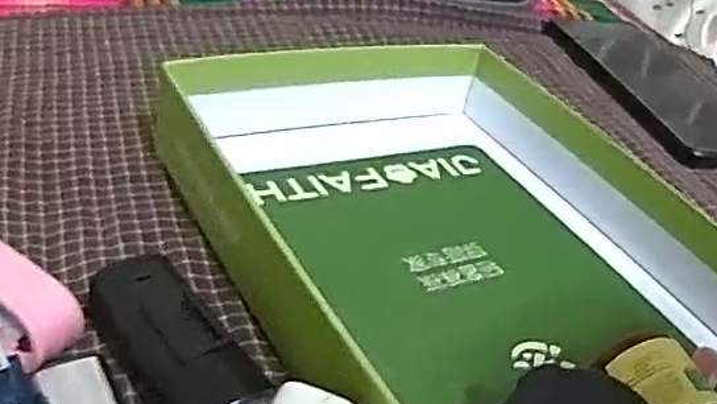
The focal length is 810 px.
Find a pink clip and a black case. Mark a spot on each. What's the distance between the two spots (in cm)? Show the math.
Pink clip: at (7, 287), depth ≈ 19.0 cm
Black case: at (172, 347), depth ≈ 19.3 cm
Gap in the image plane ≈ 4.9 cm
Depth gap = 19.3 - 19.0 = 0.3 cm
Straight-line distance = sqrt(gap in the image plane^2 + depth gap^2) = sqrt(4.9^2 + 0.3^2) = 4.9 cm
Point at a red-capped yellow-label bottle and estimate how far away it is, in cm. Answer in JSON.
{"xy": [660, 372], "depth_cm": 20.6}
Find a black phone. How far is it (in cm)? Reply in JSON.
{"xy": [660, 90], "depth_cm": 44.0}
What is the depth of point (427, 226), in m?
0.287
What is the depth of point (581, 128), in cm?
31.0
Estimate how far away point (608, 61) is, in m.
0.454
